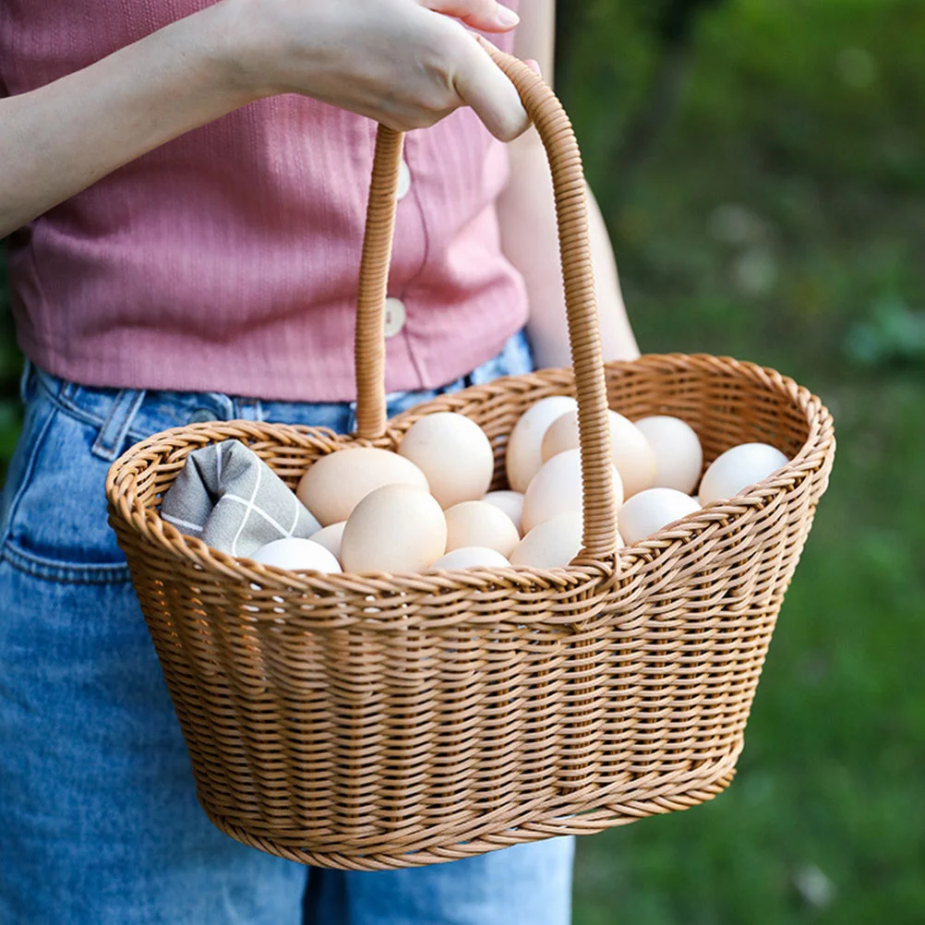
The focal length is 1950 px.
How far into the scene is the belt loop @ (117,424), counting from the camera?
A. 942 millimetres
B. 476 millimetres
A
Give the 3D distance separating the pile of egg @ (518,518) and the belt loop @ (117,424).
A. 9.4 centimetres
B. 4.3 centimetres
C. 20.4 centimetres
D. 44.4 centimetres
C
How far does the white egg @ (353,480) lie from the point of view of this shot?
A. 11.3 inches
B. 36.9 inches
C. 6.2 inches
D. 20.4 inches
B
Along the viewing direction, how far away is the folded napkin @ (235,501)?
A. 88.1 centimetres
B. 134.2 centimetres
A
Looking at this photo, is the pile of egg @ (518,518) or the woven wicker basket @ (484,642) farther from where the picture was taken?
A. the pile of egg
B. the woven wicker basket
A
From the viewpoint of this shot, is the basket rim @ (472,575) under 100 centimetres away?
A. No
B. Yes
B
